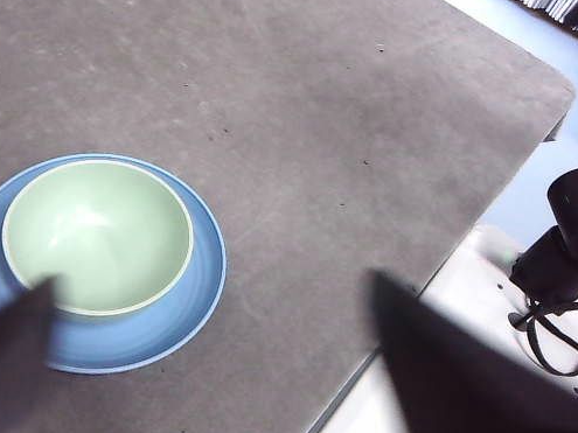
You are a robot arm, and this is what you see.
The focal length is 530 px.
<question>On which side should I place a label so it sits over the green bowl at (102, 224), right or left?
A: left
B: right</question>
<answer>A: left</answer>
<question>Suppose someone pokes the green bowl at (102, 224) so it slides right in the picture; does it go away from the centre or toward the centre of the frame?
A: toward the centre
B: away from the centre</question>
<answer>A: toward the centre</answer>
